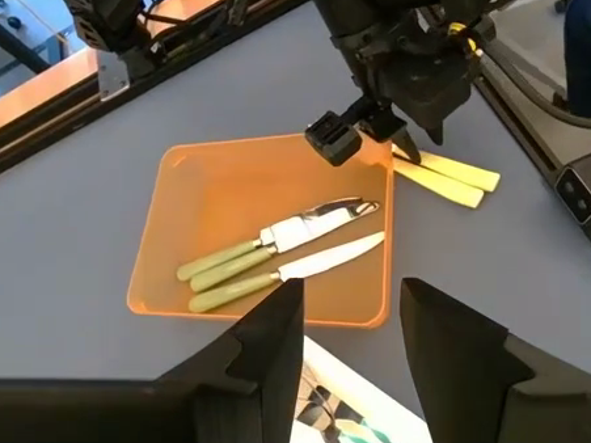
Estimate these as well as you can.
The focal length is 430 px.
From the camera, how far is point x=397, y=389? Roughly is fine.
37 centimeters
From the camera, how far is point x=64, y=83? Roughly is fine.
70 centimeters
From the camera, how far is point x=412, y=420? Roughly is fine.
32 centimeters
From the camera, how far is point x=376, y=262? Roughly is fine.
42 centimeters
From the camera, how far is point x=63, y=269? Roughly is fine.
56 centimeters
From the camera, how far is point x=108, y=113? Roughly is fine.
65 centimeters
